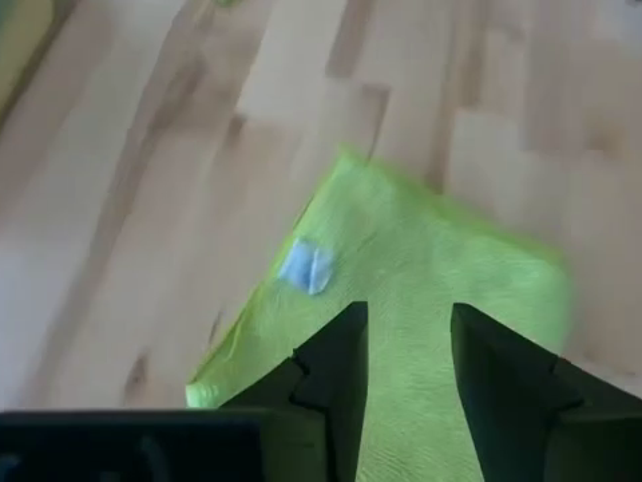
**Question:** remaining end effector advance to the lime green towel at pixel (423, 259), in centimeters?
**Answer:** 12.4 cm

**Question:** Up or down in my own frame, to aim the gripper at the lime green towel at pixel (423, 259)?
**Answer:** down

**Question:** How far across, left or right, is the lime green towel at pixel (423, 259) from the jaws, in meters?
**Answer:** right by 0.018 m

